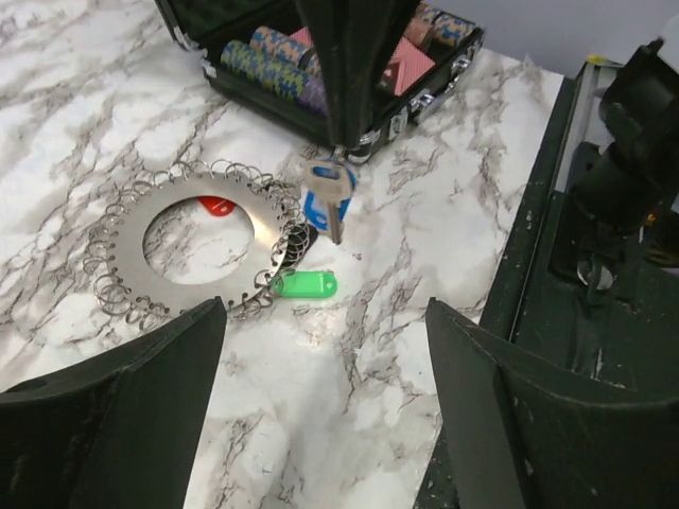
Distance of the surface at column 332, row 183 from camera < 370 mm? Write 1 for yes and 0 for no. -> 1
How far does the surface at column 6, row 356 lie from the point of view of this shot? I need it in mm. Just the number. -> 268
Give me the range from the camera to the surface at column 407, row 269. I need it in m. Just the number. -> 0.340
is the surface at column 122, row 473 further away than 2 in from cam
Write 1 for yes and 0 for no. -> 1
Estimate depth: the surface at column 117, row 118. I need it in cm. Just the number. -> 41.2
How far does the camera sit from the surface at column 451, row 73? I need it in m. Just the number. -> 0.474
